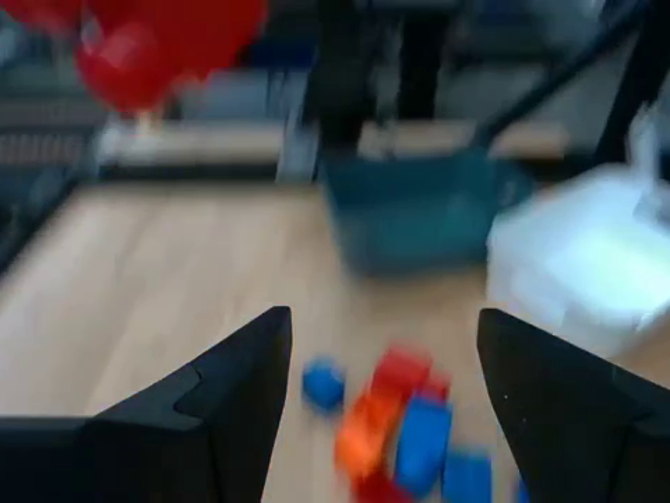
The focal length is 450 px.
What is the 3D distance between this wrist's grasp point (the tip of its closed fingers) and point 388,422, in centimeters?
24.1

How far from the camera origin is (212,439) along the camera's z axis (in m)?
0.060

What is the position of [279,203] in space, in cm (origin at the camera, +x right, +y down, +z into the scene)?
(-7.0, -6.1, 58.1)

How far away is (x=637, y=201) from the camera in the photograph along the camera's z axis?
0.469m

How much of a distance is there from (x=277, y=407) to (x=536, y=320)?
1.161 ft

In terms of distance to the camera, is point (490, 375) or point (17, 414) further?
point (17, 414)

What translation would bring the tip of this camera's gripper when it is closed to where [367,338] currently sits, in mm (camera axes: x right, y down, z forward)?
(17, 59, 300)

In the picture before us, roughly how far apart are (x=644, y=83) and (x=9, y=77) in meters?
3.832

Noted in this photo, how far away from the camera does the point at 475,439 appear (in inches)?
13.06

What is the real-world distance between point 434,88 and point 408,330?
28.75 inches

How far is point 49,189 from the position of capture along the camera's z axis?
60.1 cm

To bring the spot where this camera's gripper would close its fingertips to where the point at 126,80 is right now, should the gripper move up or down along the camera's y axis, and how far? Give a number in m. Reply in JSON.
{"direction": "up", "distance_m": 0.070}

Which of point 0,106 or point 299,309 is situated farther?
point 0,106

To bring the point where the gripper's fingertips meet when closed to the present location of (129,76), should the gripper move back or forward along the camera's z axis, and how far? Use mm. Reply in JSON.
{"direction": "forward", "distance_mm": 24}

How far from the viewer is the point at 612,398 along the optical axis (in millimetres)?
63

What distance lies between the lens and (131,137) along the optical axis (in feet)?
2.373

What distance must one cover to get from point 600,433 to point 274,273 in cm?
42.9

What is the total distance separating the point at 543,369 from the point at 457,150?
0.498 metres

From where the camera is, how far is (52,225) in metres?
0.553

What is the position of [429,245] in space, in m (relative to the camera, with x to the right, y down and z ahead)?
(0.095, -0.006, 0.454)

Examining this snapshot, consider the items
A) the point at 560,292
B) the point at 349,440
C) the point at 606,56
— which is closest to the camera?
the point at 349,440

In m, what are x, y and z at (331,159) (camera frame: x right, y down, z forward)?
(-0.004, -0.105, 0.521)

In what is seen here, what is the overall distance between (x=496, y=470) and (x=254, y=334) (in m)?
0.295

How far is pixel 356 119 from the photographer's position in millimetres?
564

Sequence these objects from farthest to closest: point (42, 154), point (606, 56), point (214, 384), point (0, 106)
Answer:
1. point (0, 106)
2. point (42, 154)
3. point (606, 56)
4. point (214, 384)

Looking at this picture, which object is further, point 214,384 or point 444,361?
point 444,361

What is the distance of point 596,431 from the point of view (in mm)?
64
